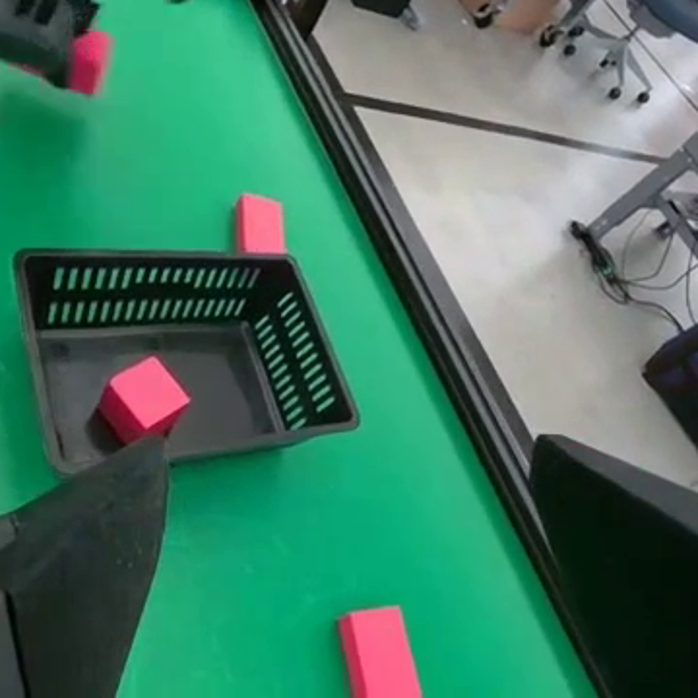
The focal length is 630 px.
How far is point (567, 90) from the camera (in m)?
3.26
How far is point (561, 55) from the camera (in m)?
3.51
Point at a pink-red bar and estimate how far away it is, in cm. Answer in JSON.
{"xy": [379, 662], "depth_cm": 29.2}
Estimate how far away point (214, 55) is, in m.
0.52
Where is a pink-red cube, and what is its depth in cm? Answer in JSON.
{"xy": [142, 406], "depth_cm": 29.0}
